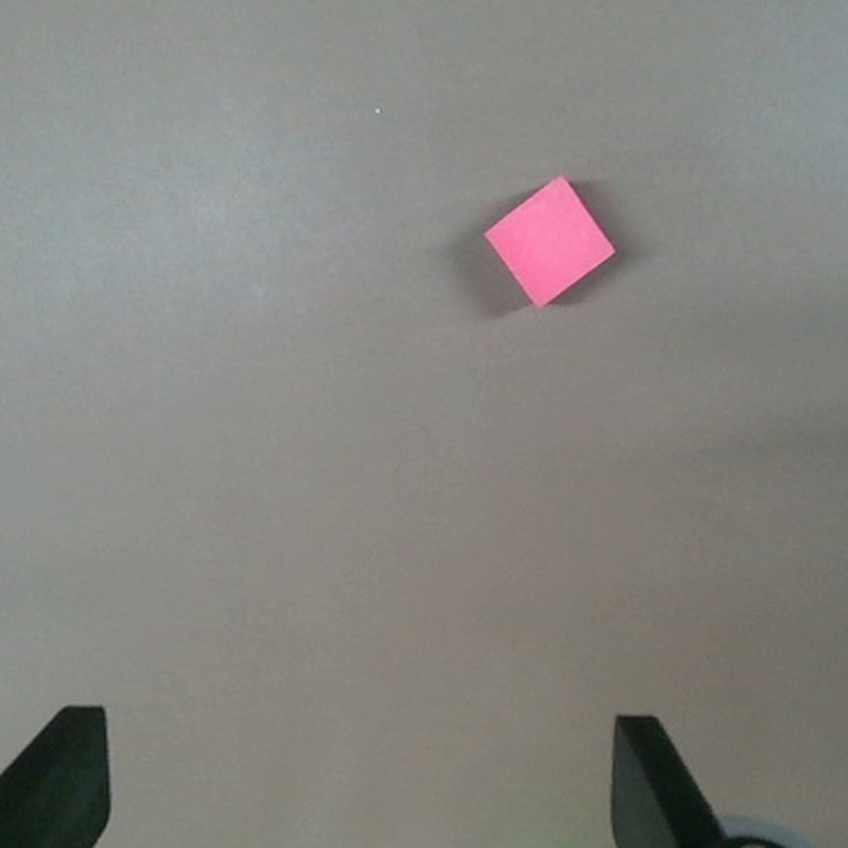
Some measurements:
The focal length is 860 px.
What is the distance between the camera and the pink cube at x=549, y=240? I'd estimate 21.4 inches.
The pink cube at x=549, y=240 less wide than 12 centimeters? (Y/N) Y
